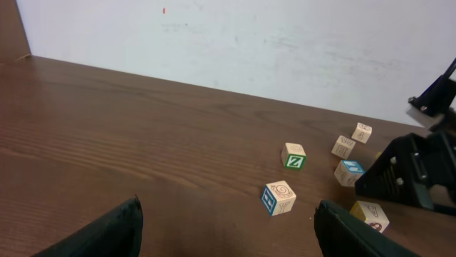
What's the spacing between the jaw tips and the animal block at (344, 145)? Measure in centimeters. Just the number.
38.8
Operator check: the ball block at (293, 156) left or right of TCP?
right
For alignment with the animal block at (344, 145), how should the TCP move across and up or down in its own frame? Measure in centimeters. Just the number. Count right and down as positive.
(21.0, 14.1)
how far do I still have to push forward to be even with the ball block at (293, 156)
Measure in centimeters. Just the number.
24.2
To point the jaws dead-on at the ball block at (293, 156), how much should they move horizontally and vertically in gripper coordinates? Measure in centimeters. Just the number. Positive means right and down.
(10.3, 13.0)
